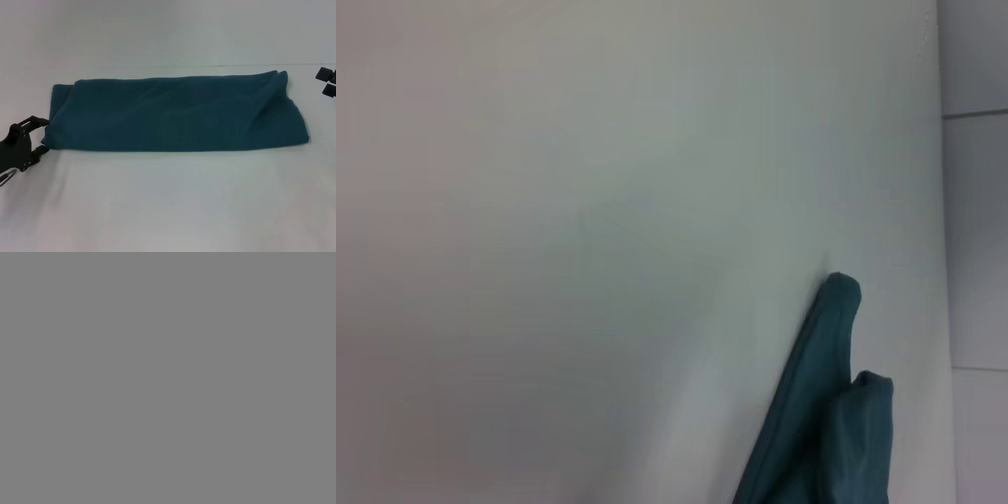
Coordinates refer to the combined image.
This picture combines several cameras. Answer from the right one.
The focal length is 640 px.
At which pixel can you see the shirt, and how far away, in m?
[830,411], 0.262 m

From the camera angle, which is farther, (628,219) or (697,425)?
(697,425)

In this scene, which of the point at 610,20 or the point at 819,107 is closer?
the point at 610,20

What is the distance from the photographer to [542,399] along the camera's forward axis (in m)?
0.12

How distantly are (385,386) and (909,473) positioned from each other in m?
0.56

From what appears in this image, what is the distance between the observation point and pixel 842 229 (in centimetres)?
35.3

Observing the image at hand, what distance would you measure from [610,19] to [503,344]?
0.08 metres

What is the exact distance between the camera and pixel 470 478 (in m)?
0.10

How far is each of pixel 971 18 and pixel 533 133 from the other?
84.9 cm

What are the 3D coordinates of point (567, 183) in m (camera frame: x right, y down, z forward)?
(-0.020, -0.015, 0.129)

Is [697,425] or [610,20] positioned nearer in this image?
[610,20]

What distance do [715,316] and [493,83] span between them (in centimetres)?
10.8

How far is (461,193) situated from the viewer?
0.339 ft

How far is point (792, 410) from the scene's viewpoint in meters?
0.25

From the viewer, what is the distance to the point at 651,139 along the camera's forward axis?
0.526 ft

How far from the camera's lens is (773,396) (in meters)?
0.25

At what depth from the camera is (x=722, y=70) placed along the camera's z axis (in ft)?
0.66

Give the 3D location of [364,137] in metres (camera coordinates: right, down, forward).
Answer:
(-0.041, -0.016, 0.088)
